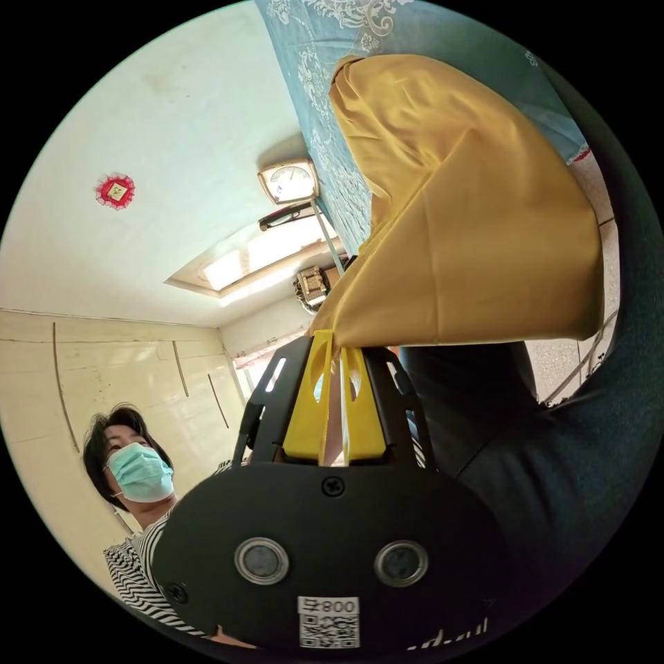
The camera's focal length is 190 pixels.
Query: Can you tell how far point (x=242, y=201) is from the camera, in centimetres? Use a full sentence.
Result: Point (x=242, y=201) is at a depth of 127.1 cm.
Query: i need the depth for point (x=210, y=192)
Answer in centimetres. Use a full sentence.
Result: The z-distance from the camera to point (x=210, y=192) is 102.9 cm.
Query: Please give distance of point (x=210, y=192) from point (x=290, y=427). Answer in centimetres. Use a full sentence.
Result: The vector from point (x=210, y=192) to point (x=290, y=427) has a length of 174.9 cm.
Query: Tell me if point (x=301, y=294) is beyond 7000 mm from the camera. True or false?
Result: false
